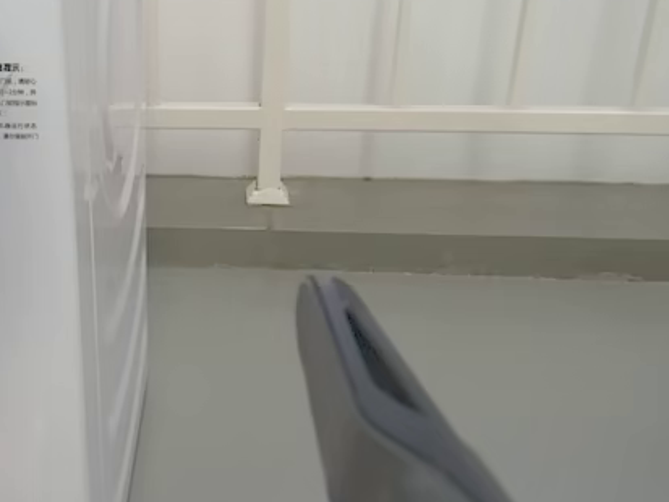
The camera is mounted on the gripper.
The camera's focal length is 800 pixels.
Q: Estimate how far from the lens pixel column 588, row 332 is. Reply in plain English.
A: About 1.33 metres.
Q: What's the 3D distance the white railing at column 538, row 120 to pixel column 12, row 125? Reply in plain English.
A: The distance is about 1.22 metres.
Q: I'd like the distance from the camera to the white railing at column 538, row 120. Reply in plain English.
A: Approximately 1.54 metres.
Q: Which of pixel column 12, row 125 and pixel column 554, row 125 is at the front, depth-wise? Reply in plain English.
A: Pixel column 12, row 125, it seems.
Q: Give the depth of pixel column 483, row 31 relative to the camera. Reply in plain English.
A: Pixel column 483, row 31 sits about 1.52 metres away.
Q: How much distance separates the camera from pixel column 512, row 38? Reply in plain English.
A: It's roughly 1.53 metres from the lens.
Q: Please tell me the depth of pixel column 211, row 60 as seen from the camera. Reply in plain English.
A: Pixel column 211, row 60 sits about 1.48 metres away.
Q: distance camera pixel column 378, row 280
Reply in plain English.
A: Approximately 1.43 metres.
